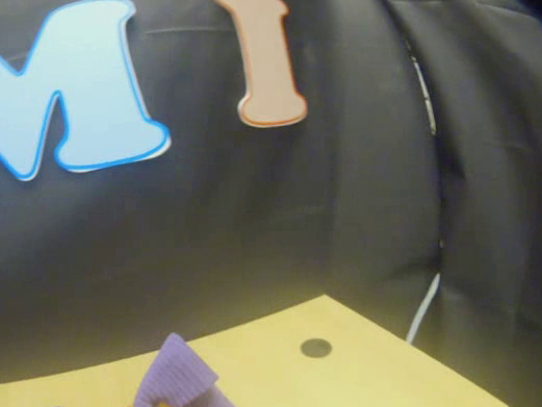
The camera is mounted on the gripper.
**Question:** How much farther away does point (x=401, y=129) sit than point (x=32, y=133)?
**Answer:** 31.1 cm.

**Question:** From point (x=341, y=64), how far is point (x=339, y=386)?
**Answer:** 62.4 cm.

**Question:** Point (x=32, y=133) from point (x=407, y=353), distance?
**Answer:** 67.0 cm.

